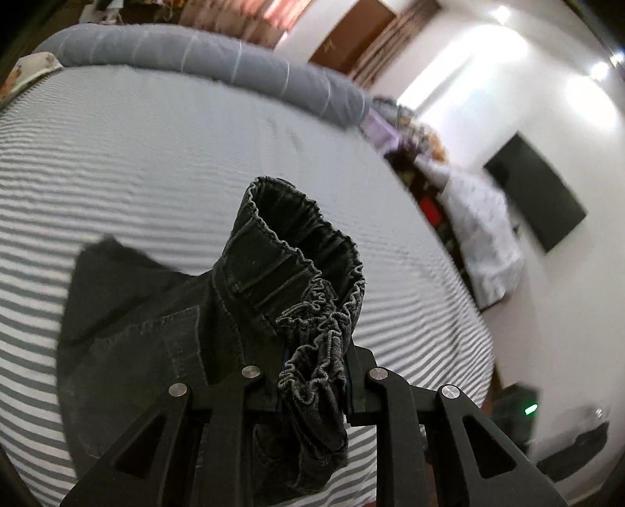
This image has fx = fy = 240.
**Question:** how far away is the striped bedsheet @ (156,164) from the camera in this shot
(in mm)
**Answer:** 292 millimeters.

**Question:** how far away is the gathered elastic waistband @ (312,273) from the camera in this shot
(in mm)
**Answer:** 106 millimeters.

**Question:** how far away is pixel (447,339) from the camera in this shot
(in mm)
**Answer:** 484 millimeters.

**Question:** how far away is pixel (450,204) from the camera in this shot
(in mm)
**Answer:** 1516 millimeters.

